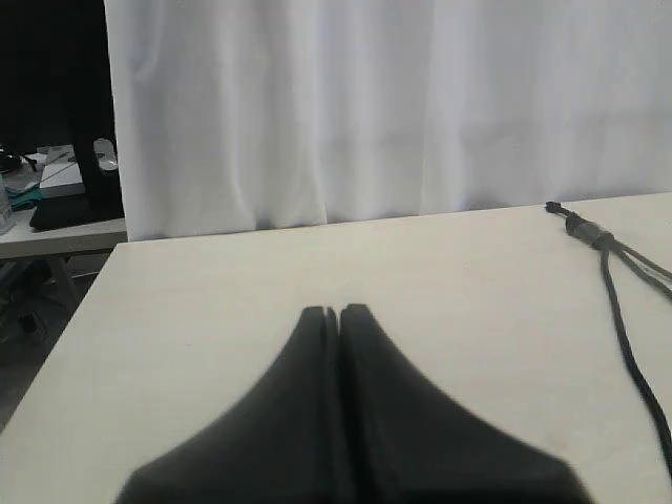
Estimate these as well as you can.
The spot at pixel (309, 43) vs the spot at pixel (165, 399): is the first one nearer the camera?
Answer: no
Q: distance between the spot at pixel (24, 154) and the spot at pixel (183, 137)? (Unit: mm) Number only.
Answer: 631
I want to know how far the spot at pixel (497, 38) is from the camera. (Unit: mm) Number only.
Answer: 650
